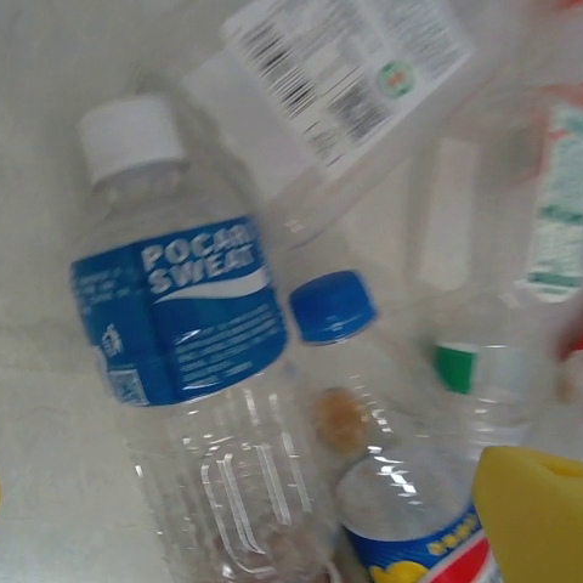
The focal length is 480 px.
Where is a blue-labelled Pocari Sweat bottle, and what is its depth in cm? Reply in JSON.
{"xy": [184, 328], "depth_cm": 13.0}
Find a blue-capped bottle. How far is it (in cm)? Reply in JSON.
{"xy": [333, 306], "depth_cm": 17.0}
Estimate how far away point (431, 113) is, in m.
0.173
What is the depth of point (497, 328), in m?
0.199
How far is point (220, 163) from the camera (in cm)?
15.0
